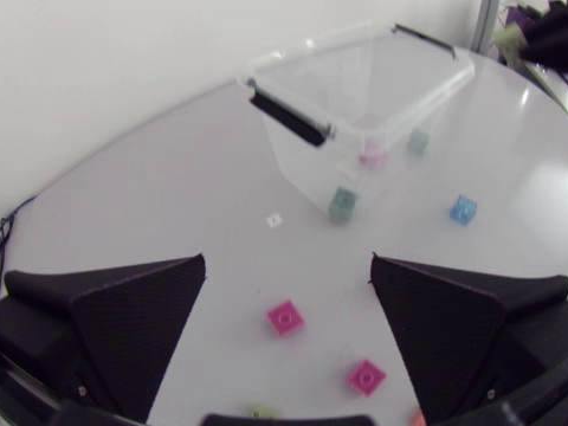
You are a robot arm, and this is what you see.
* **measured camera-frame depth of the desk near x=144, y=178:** 43.1cm.
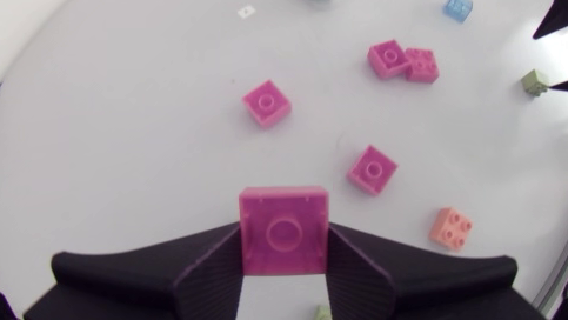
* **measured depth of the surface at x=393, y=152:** 23.2cm.
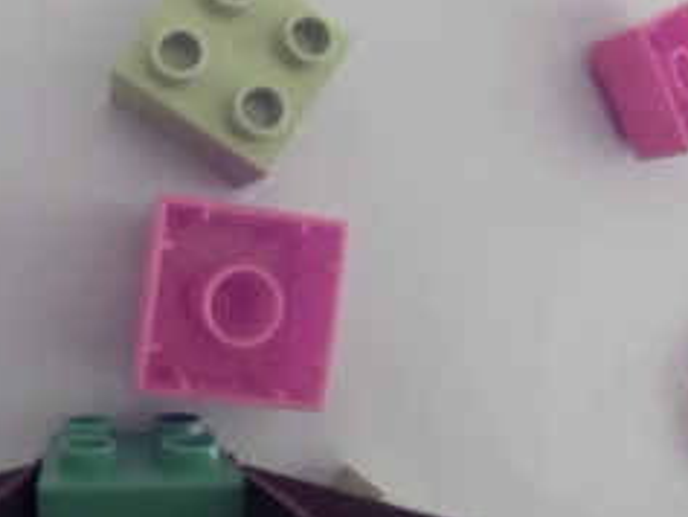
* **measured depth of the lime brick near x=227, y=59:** 10.4cm.
